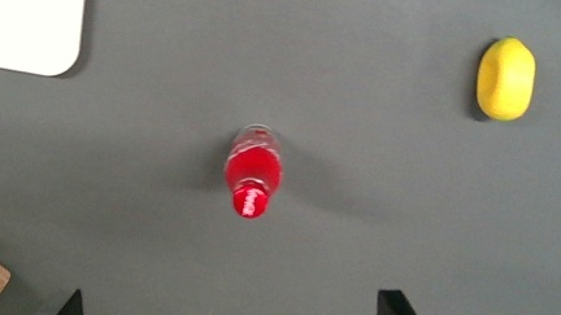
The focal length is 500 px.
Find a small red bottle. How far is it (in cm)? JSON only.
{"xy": [253, 170], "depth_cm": 42.3}
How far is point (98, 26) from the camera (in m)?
0.547
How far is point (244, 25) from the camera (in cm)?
54.4
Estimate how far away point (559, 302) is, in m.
0.599
